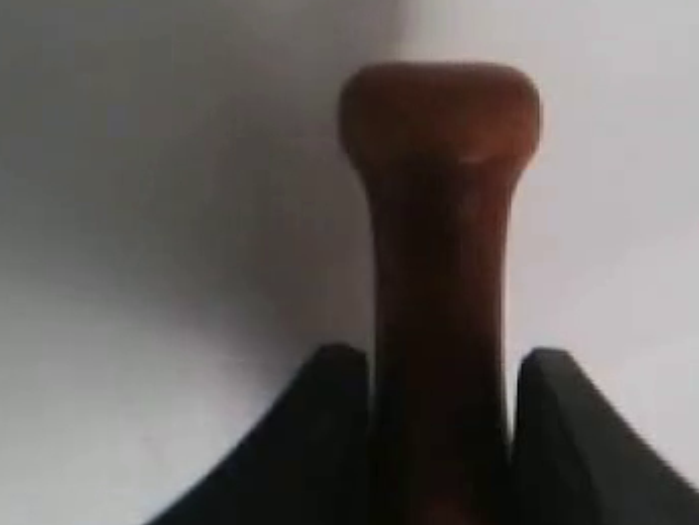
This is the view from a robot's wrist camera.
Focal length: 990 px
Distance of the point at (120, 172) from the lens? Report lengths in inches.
about 5 in
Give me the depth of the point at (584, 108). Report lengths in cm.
about 15 cm
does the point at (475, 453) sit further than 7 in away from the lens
no
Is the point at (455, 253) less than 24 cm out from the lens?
yes
